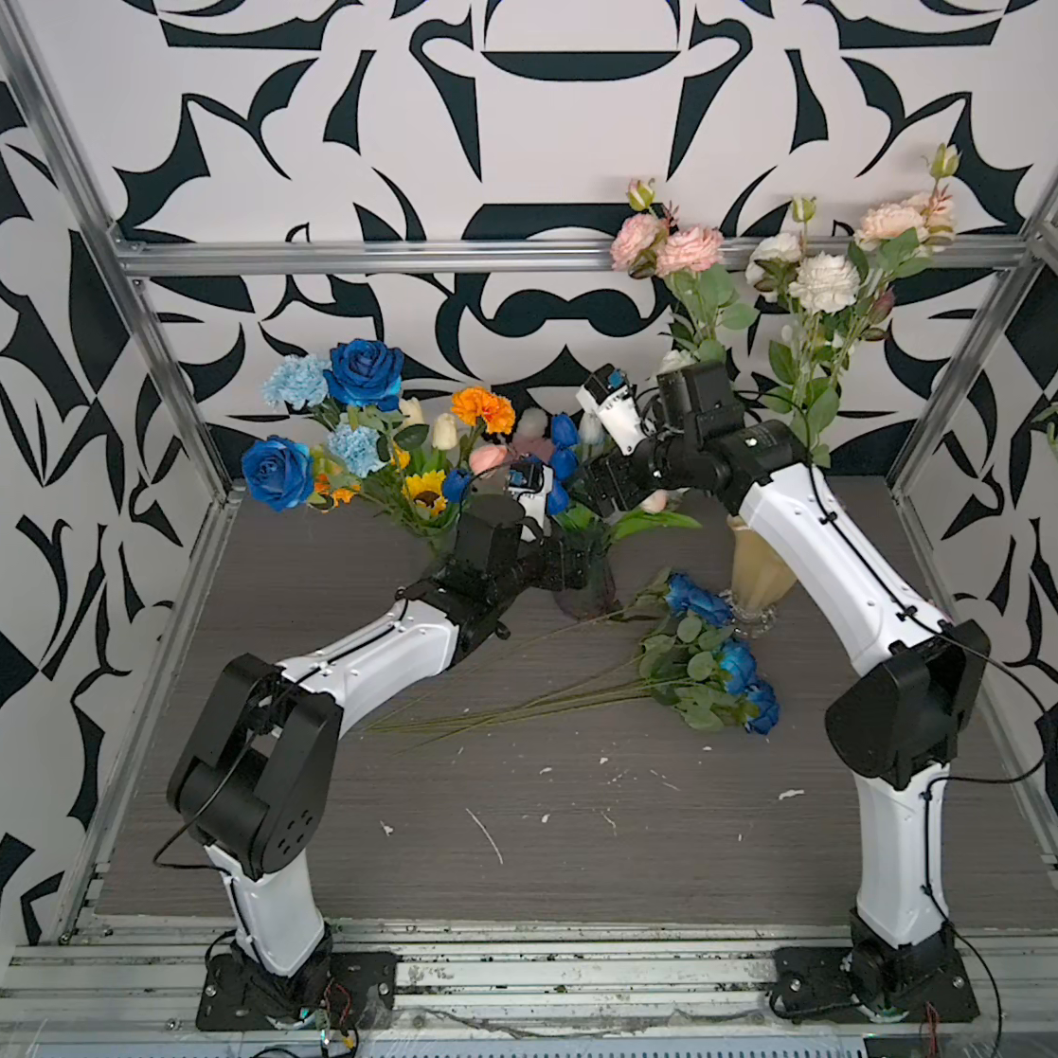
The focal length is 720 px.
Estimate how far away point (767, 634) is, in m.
1.04
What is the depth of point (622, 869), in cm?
84.0
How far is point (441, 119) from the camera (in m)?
0.83
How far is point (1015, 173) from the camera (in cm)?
89.9
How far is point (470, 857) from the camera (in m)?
0.85
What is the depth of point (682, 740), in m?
0.94
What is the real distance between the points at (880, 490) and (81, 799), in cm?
130.4
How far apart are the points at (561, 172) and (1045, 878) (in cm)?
102.3
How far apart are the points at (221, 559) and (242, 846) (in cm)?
74.5
